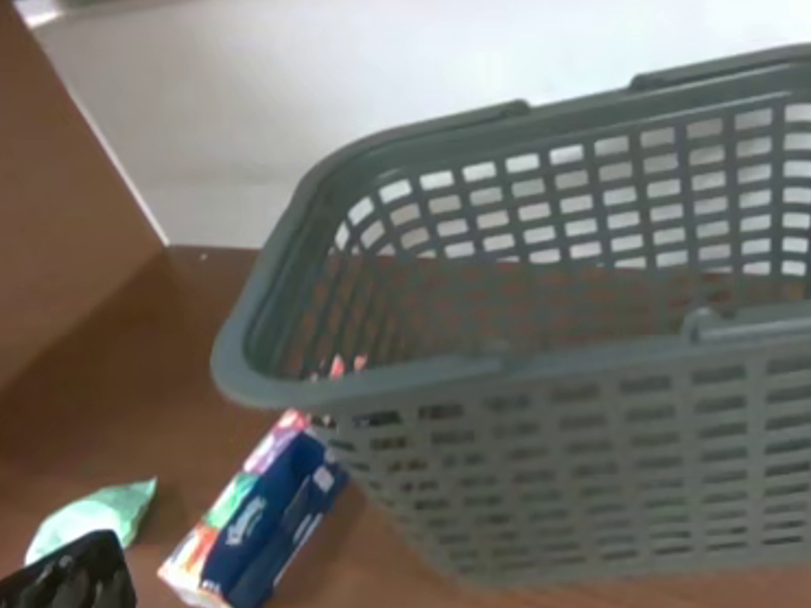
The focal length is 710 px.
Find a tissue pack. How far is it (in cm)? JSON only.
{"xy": [256, 528], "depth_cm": 58.8}
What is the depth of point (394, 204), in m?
0.59
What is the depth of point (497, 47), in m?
0.71
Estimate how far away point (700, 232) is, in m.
0.61
